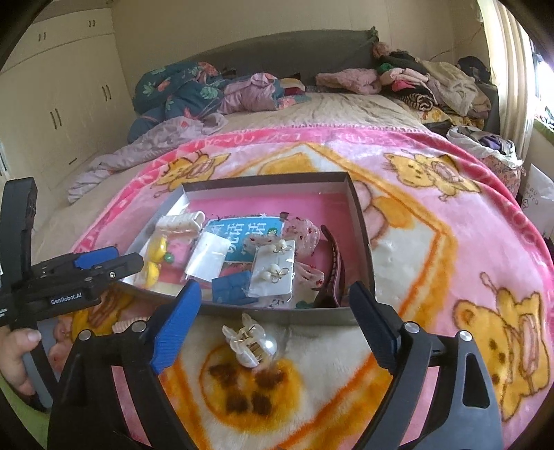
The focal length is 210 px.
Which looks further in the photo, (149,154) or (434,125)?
(434,125)

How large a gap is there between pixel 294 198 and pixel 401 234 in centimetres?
17.3

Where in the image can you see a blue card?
(243, 233)

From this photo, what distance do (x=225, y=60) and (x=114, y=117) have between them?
1528 mm

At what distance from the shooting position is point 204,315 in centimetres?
20.4

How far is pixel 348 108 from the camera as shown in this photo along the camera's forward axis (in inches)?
34.24

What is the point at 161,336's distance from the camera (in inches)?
2.67

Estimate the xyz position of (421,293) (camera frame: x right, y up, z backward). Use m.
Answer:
(0.153, -0.069, -0.176)

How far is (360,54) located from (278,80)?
97.4cm

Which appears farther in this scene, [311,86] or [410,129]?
[311,86]

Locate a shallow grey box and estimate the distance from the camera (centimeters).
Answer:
(364, 242), 21.2 centimeters

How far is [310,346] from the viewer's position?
16.7cm

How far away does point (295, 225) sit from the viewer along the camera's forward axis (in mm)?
220

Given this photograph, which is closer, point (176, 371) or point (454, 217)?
point (176, 371)

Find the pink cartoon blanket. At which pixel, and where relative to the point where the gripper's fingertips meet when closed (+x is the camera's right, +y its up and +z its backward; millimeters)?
[433, 242], offset (205, 17, -92)

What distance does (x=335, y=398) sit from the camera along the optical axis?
0.415 feet

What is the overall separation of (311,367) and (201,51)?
8.096 ft

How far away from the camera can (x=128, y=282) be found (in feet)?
0.774

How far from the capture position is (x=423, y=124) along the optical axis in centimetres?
102.7

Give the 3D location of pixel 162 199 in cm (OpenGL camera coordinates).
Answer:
(-24.6, 6.1, -41.7)
